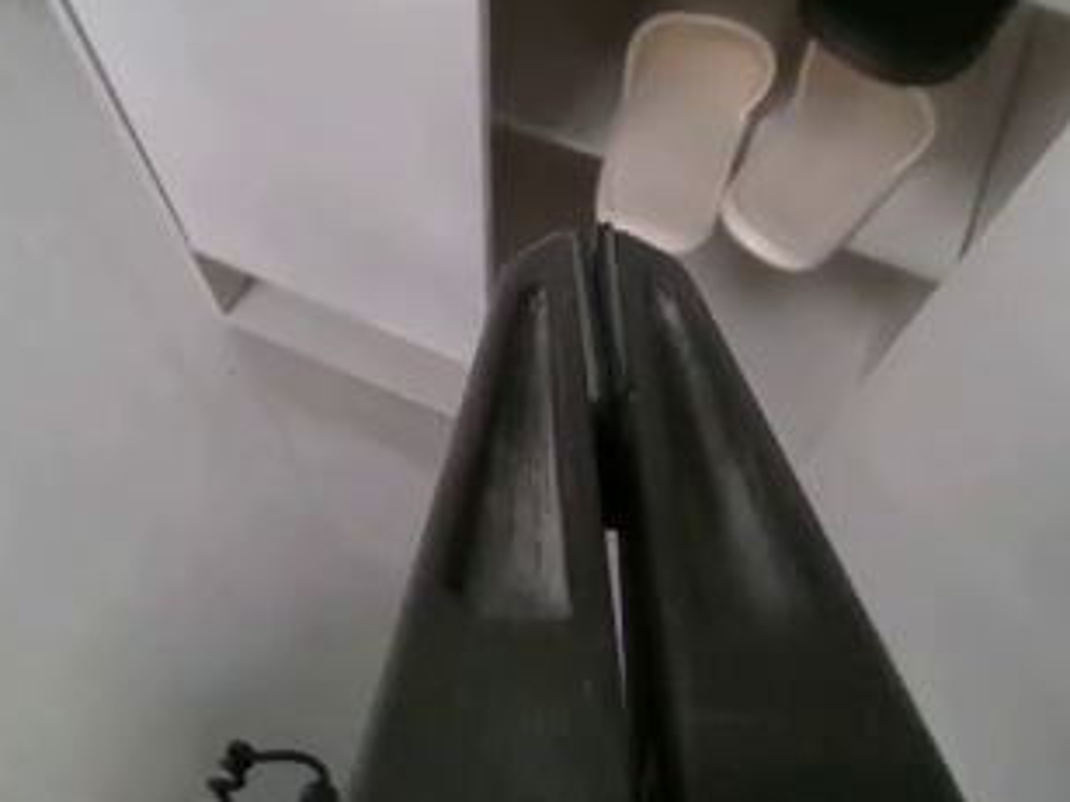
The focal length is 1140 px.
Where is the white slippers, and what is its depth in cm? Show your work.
Pixel: (772, 133)
Opposite edges: (758, 123), (883, 199)
Span in the image = √((883 − 758)² + (199 − 123)²) = 146 px
Physical span ≈ 9.2 cm
Depth = focal length × physical span ÷ span in the image = 1140 × 9.2 ÷ 146 = 71.8 cm
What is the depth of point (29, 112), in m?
1.224
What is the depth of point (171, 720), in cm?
99.4
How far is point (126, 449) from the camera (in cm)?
108.2
